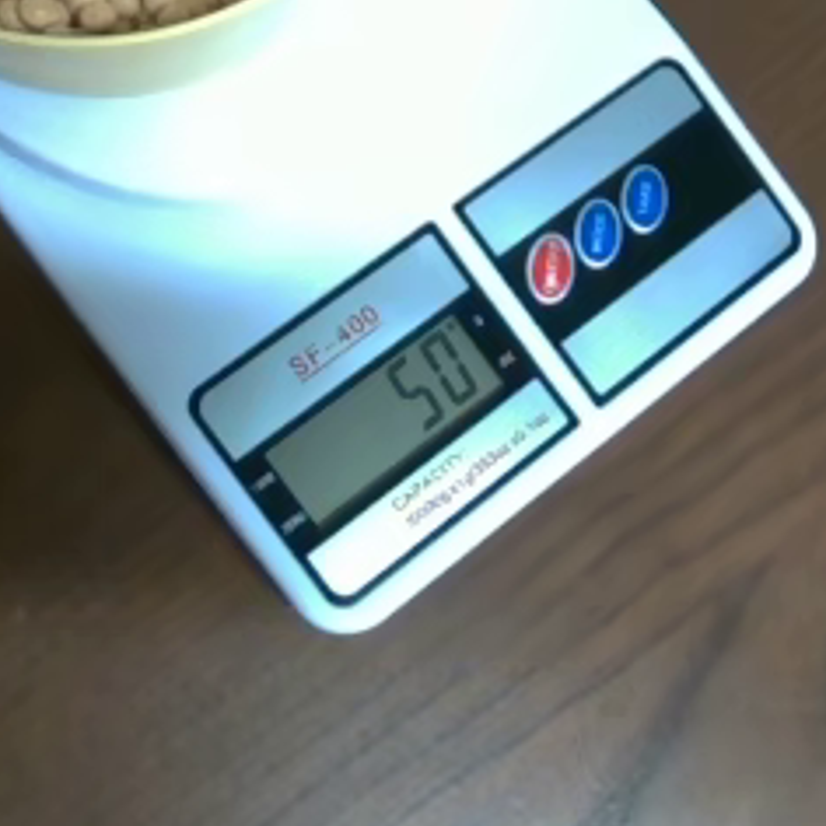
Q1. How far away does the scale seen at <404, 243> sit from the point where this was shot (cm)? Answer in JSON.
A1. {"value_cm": 24.7}

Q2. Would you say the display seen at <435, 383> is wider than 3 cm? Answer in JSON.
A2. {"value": false}

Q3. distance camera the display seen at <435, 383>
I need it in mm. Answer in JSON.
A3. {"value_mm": 245}

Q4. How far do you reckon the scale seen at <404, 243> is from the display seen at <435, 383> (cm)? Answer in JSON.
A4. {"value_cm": 3.1}

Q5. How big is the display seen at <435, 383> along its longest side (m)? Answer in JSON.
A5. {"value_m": 0.051}

